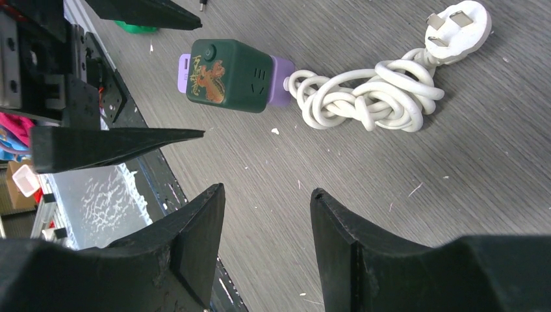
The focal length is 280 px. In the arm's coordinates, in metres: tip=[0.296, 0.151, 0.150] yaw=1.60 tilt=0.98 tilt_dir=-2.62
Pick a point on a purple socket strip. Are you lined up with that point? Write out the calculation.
Purple socket strip: at (284, 66)
Going straight down, the gripper lands at: (354, 172)
Offset right in the picture ≈ -0.066 m
Offset up in the picture ≈ 0.104 m
Picture right, in the arm's axes = (cos(yaw), sin(yaw)) = (cos(1.60), sin(1.60)) = (-0.029, 1.000)
Picture up, in the arm's axes = (-sin(yaw), cos(yaw)) = (-1.000, -0.029)
Move = offset right · picture right + offset up · picture up = -0.066 · (-0.029, 1.000) + 0.104 · (-1.000, -0.029) = (-0.102, -0.069) m
Goal = tip + move = (0.296, 0.151) + (-0.102, -0.069) = (0.194, 0.082) m
Length of the move = √((-0.102)² + (-0.069)²) = 0.123 m
Lined up (within 0.02 m)? 0.123 ≥ 0.02, so no
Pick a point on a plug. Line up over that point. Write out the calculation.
Plug: at (460, 26)
Going straight down, the gripper lands at: (354, 172)
Offset right in the picture ≈ 0.082 m
Offset up in the picture ≈ 0.097 m
Picture right, in the arm's axes = (cos(yaw), sin(yaw)) = (cos(1.60), sin(1.60)) = (-0.029, 1.000)
Picture up, in the arm's axes = (-sin(yaw), cos(yaw)) = (-1.000, -0.029)
Move = offset right · picture right + offset up · picture up = 0.082 · (-0.029, 1.000) + 0.097 · (-1.000, -0.029) = (-0.099, 0.079) m
Goal = tip + move = (0.296, 0.151) + (-0.099, 0.079) = (0.197, 0.230) m
Length of the move = √((-0.099)² + 0.079²) = 0.127 m
Already lined up (within 0.02 m)? 0.127 ≥ 0.02, so no
